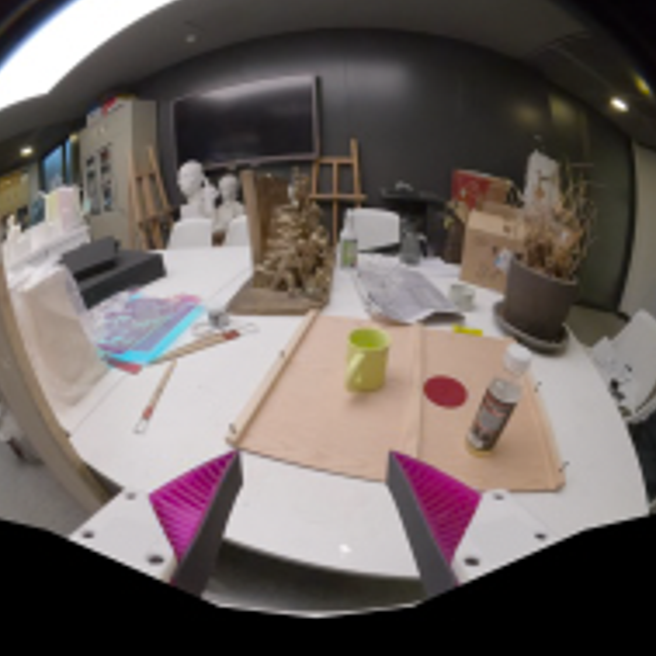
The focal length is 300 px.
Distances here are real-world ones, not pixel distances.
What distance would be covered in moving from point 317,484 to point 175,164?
3.225 m

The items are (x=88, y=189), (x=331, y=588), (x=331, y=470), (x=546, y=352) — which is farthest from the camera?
(x=88, y=189)

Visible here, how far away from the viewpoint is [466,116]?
189.6cm

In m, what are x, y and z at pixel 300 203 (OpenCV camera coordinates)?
(-0.090, -0.418, 0.950)

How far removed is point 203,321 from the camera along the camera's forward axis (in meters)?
0.787

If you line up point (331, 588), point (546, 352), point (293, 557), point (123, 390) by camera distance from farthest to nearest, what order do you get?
1. point (331, 588)
2. point (546, 352)
3. point (123, 390)
4. point (293, 557)

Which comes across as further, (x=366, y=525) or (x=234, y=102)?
(x=234, y=102)

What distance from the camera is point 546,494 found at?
1.062 feet

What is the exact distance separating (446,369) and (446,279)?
578mm

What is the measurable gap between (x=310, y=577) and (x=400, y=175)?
9.256 ft

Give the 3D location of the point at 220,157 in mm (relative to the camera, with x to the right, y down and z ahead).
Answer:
(-996, -1622, 2407)

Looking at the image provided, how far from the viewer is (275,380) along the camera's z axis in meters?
0.569

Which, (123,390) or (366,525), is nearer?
(366,525)

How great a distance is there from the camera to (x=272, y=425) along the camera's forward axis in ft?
1.572

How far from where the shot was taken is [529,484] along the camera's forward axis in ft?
1.141

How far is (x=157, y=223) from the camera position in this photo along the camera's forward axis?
260.5 cm

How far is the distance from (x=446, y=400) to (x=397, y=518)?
0.259m

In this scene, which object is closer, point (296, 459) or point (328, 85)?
point (296, 459)

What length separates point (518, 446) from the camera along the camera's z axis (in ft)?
1.376

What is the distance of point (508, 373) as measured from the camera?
0.370 metres

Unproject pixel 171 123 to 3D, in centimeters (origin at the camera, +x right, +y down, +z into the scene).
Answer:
(-156.9, -213.8, 224.3)

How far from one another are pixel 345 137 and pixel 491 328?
223.2 centimetres

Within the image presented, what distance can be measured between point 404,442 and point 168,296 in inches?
34.05
